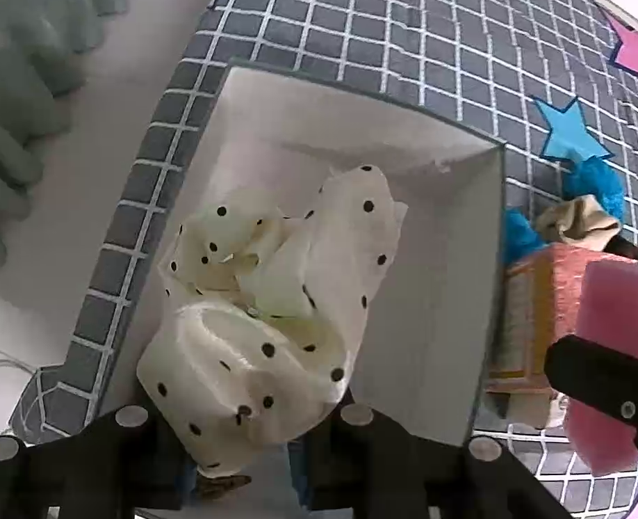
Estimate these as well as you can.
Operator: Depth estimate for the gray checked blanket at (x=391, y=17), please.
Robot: 41.9 centimeters
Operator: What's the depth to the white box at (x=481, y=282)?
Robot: 27.1 centimeters
